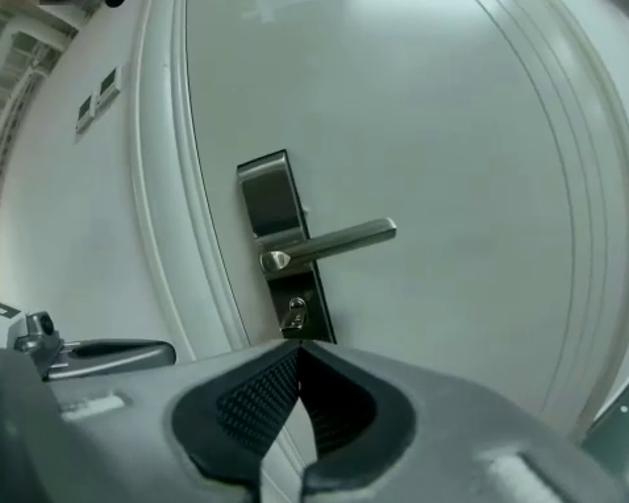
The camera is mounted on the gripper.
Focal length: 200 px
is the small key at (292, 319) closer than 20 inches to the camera yes
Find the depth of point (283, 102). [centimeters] approximately 21.9 centimeters
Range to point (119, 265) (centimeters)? approximately 27.9 centimeters
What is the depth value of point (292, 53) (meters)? approximately 0.204 meters
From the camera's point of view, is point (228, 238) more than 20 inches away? no
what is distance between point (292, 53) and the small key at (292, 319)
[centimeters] approximately 37.0 centimeters
